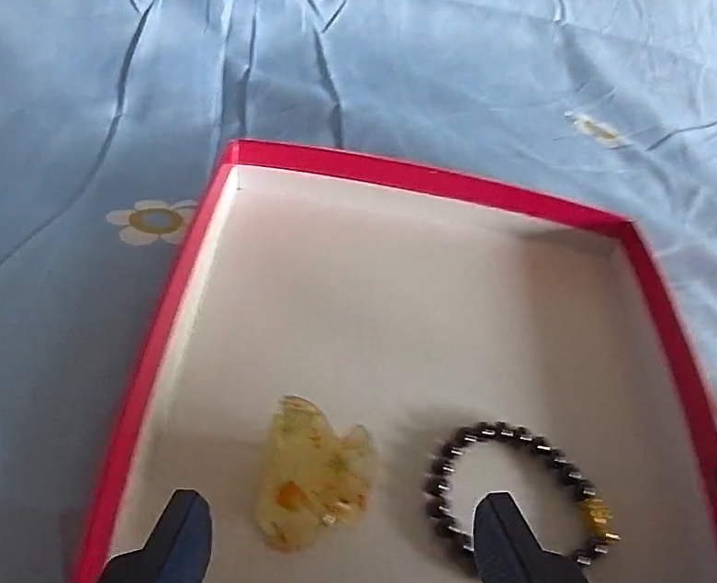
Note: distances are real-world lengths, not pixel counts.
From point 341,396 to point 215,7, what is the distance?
0.996 feet

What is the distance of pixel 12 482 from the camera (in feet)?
0.472

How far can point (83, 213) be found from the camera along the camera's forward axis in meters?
0.244

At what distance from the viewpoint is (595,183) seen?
0.325 metres

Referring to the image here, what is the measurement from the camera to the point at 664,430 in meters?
0.212

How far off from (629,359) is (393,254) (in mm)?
120

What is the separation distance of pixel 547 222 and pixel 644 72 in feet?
0.860

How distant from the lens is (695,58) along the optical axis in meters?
0.433

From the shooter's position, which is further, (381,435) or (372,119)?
(372,119)

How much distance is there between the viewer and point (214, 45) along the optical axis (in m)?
0.364

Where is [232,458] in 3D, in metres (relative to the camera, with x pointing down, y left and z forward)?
(0.054, 0.041, 0.175)

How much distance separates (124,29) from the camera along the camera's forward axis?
340 millimetres

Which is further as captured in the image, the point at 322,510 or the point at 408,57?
the point at 408,57

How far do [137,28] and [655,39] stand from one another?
0.429m

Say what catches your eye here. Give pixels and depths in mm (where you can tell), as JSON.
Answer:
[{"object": "red-rimmed box", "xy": [422, 174], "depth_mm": 269}, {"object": "dark bead bracelet", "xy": [514, 495]}]

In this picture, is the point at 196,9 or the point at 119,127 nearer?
the point at 119,127

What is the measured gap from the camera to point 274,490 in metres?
0.147

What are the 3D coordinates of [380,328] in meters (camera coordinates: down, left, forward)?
(0.015, -0.009, 0.227)
